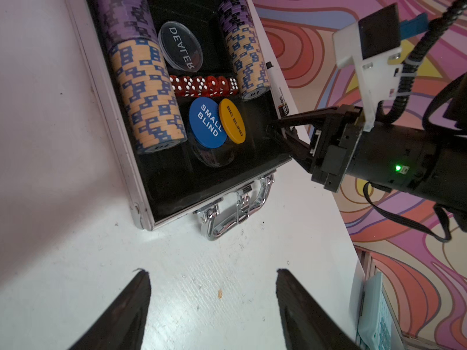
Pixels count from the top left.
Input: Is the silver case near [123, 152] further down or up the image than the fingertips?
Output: The silver case near [123, 152] is further up in the image.
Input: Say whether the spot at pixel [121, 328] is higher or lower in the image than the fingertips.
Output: The spot at pixel [121, 328] is lower in the image.
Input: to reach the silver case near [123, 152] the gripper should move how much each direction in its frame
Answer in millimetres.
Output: The move is 62 millimetres to the left, 37 millimetres up and 68 millimetres forward.
